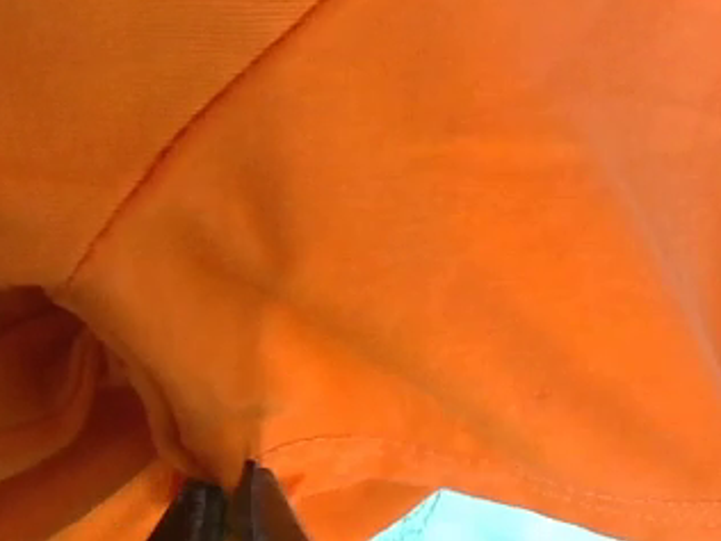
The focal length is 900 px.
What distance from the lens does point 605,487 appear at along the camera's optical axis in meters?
0.170

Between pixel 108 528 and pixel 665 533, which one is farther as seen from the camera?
pixel 665 533

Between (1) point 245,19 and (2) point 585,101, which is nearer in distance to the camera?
(1) point 245,19

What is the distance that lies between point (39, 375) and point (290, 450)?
0.048 m

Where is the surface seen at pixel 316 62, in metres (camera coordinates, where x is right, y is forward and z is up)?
(-0.006, 0.113, 0.025)

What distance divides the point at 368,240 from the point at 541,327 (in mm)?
38

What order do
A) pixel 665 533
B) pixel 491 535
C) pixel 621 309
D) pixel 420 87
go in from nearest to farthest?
pixel 420 87 → pixel 621 309 → pixel 665 533 → pixel 491 535

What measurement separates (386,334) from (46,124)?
63 mm

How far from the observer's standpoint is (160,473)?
0.448ft

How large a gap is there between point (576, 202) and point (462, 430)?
0.144 feet

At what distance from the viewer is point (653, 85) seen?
183mm

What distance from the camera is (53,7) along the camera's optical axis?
89 millimetres

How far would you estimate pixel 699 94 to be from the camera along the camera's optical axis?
0.199 meters

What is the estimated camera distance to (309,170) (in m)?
0.116

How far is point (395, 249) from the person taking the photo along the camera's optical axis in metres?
0.130

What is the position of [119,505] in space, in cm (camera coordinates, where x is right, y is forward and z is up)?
(-3.7, 13.3, -3.6)

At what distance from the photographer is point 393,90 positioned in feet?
0.401

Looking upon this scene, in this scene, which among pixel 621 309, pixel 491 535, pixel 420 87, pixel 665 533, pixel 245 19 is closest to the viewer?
pixel 245 19

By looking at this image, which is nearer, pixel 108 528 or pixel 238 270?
pixel 238 270

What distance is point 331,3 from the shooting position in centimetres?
11.2

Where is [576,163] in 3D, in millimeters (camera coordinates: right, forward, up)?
(34, 151, 17)
